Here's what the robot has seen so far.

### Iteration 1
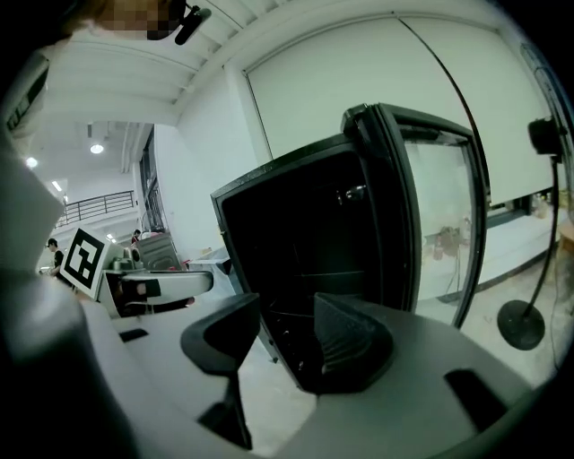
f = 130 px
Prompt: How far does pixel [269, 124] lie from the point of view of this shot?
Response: Approx. 104.1 centimeters

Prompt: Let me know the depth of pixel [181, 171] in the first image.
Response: Approx. 145.9 centimeters


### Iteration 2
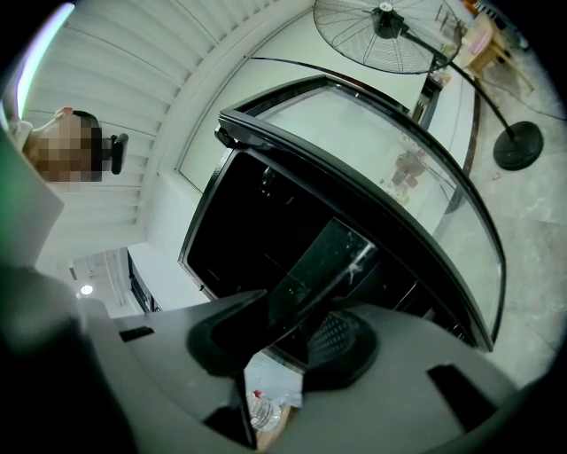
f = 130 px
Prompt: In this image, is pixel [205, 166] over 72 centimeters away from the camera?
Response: Yes

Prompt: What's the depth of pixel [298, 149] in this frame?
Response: Approx. 15.3 centimeters

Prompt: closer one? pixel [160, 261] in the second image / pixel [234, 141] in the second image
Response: Pixel [234, 141] in the second image

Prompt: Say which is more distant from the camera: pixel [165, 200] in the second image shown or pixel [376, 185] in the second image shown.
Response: Pixel [165, 200] in the second image shown

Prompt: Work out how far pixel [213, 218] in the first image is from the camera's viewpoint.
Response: Approx. 133.1 centimeters

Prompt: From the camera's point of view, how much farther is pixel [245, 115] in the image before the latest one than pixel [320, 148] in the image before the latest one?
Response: Approx. 71.9 centimeters

